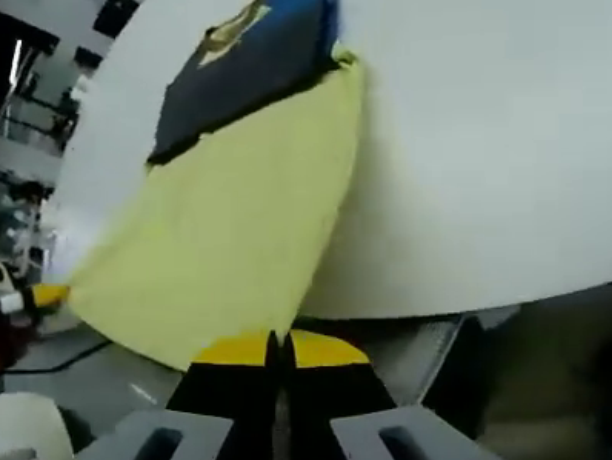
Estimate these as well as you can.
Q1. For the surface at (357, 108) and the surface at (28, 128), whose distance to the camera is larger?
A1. The surface at (28, 128)

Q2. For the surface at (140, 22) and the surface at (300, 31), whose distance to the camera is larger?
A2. The surface at (140, 22)

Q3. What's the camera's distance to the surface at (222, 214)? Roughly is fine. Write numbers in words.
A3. Twenty-four centimetres

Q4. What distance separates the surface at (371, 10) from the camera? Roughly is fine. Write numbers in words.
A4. Twenty-three centimetres

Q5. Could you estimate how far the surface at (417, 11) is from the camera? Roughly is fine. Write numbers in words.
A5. Twenty centimetres

